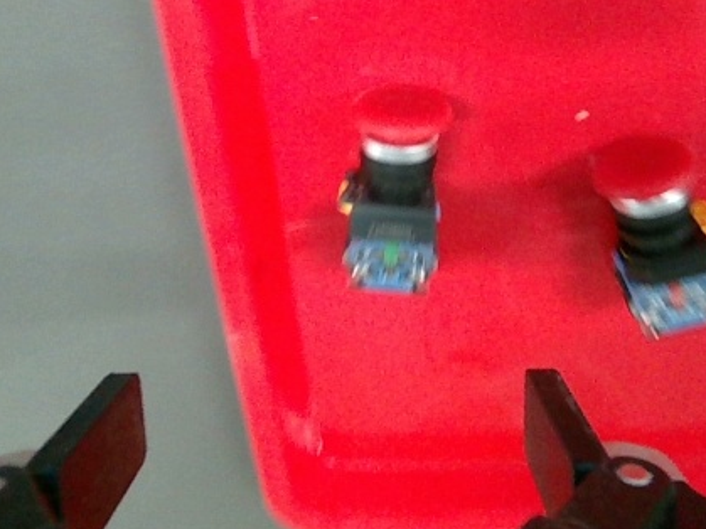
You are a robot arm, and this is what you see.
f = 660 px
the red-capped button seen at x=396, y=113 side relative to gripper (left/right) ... right
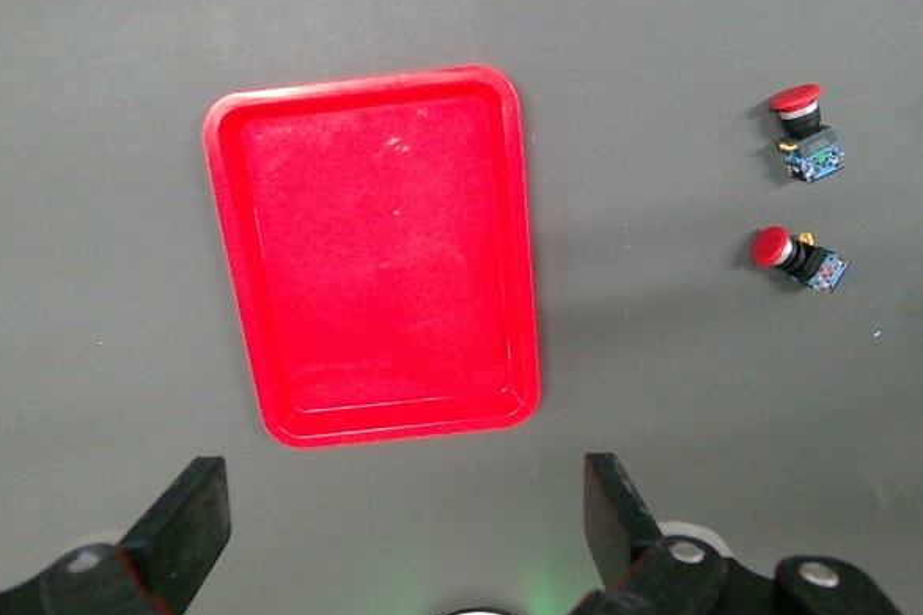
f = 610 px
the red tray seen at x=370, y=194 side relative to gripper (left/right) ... left
